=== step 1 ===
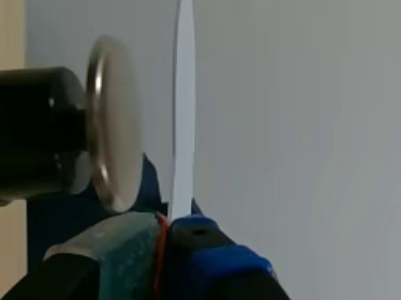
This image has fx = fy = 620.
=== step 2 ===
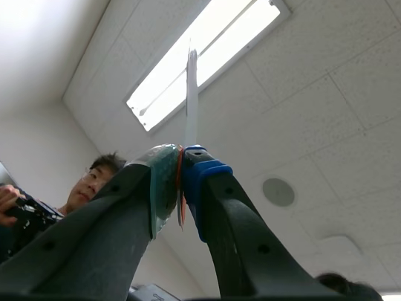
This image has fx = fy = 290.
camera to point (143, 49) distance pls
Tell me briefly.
Measured from the camera, point (143, 49) is 1692 mm away.
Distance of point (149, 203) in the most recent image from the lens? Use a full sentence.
Relative to the camera, point (149, 203) in the most recent image sits at a depth of 98 mm.
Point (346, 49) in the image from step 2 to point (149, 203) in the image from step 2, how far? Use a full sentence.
The distance from point (346, 49) in the image from step 2 to point (149, 203) in the image from step 2 is 1173 mm.
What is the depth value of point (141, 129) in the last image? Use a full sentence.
Point (141, 129) in the last image lies at roughly 2044 mm from the camera.
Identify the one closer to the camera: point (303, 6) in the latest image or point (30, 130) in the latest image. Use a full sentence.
Comparing point (303, 6) in the latest image with point (30, 130) in the latest image, the nearer to the camera is point (303, 6) in the latest image.
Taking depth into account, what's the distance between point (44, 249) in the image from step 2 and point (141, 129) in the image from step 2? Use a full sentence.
The estimated distance from point (141, 129) in the image from step 2 to point (44, 249) in the image from step 2 is 2024 mm.
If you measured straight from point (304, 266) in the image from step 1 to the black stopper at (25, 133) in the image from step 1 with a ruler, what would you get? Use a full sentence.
The Euclidean distance from point (304, 266) in the image from step 1 to the black stopper at (25, 133) in the image from step 1 measures 1029 mm.
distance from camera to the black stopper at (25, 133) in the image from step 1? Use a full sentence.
The black stopper at (25, 133) in the image from step 1 has a depth from the camera of 162 mm.
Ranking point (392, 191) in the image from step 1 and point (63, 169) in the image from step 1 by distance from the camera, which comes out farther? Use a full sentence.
Measured from the camera, the farther of point (392, 191) in the image from step 1 and point (63, 169) in the image from step 1 is point (392, 191) in the image from step 1.
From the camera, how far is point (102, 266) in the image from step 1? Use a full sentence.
Measured from the camera, point (102, 266) in the image from step 1 is 97 mm away.
